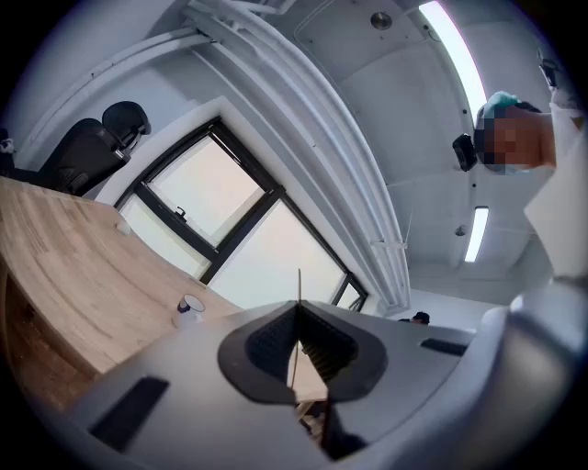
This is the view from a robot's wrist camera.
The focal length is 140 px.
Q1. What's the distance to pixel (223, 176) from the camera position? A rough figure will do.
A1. 105 cm

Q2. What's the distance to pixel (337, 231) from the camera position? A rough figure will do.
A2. 139 cm

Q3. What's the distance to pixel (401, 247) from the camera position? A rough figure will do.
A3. 121 cm

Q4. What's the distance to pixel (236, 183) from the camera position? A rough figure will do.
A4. 112 cm

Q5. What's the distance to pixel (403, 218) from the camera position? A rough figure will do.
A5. 206 cm

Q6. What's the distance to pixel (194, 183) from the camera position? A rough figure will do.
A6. 92 cm

